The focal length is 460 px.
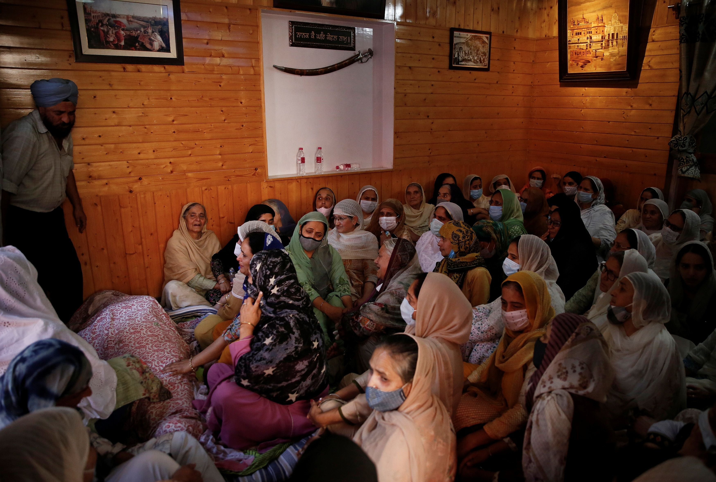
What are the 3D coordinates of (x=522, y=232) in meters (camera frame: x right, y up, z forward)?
(1.51, 0.08, 4.28)

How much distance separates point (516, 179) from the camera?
7.18 m

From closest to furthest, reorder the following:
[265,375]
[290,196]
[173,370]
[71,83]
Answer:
[265,375] < [173,370] < [71,83] < [290,196]

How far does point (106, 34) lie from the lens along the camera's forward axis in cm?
380

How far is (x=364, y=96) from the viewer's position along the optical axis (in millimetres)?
5688

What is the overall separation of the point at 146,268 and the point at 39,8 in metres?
2.19

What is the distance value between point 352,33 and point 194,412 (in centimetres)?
441

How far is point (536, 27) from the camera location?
22.2 feet

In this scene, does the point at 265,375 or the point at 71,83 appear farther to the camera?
the point at 71,83

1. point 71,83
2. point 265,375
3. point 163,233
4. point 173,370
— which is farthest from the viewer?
point 163,233

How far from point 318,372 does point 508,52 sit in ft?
19.4

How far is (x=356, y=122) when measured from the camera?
18.6 feet

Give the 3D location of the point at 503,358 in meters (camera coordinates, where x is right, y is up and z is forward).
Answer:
(0.71, -0.58, 2.28)

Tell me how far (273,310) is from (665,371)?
184cm

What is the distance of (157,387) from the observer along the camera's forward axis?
238cm

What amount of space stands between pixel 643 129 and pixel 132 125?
18.8ft

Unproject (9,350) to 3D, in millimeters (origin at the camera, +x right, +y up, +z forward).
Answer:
(-1326, -418, 1768)

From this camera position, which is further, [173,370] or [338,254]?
[338,254]

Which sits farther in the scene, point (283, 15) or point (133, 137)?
point (283, 15)

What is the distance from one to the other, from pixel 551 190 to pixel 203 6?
5212 millimetres

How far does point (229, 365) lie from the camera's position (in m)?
2.49

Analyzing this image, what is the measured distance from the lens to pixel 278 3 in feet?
14.9

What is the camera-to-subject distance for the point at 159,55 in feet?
13.3
